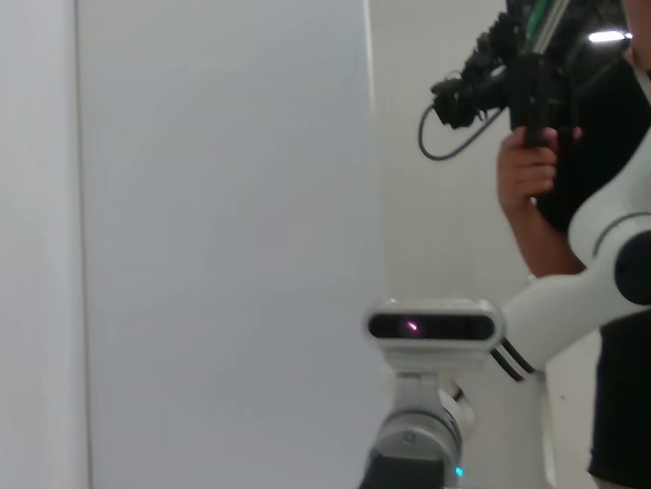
**How far off is pixel (17,184) from pixel (564,401)? Measure in centimetres. Return JSON.**
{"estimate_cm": 118.1}

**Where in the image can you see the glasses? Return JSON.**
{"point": null}

**What is the depth value of pixel (71,228)? Measure in centimetres. Return JSON.**
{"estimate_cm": 79.3}

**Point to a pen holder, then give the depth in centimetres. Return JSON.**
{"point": null, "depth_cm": null}

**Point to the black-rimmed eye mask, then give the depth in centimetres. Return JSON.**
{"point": null, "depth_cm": null}

**is the person closer than 200 cm to the camera
Return JSON.**
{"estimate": true}

